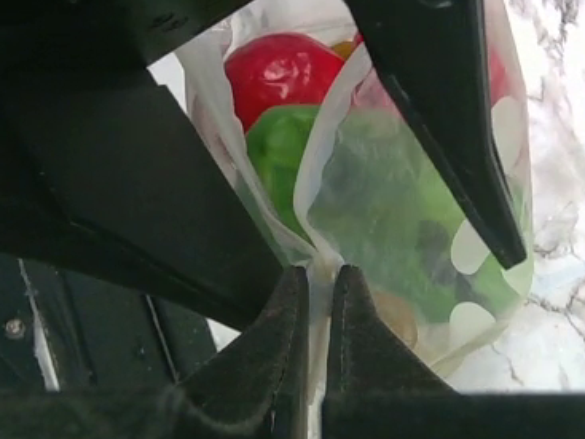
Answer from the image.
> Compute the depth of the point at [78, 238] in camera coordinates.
Maybe 11.2 cm.
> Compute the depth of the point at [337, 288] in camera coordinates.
Maybe 12.6 cm.
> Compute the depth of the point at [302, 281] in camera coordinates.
Maybe 13.2 cm.
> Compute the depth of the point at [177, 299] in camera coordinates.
Maybe 13.2 cm.
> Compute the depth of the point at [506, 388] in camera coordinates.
Maybe 35.9 cm.
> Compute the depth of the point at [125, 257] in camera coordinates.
Maybe 11.9 cm.
